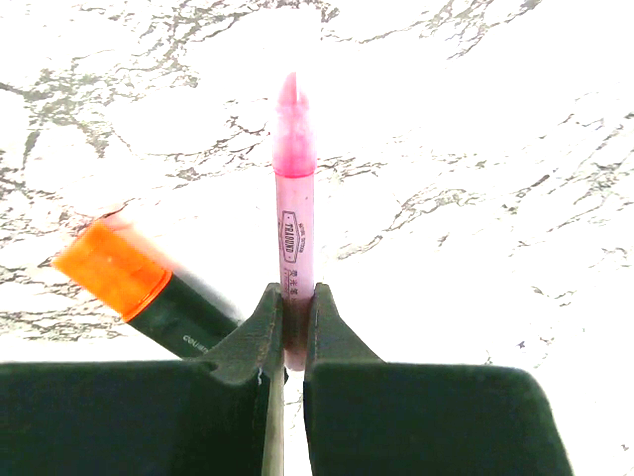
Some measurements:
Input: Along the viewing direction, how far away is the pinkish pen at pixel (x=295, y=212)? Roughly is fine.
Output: 11 centimeters
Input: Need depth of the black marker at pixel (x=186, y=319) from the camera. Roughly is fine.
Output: 15 centimeters
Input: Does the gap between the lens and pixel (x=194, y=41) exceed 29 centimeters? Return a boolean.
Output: false
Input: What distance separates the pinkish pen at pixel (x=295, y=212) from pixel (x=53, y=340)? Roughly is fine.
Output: 13 centimeters
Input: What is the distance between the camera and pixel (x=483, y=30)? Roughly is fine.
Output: 15 centimeters
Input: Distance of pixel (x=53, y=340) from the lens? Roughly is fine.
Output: 17 centimeters
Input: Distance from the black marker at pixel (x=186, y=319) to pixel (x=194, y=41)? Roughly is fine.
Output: 10 centimeters
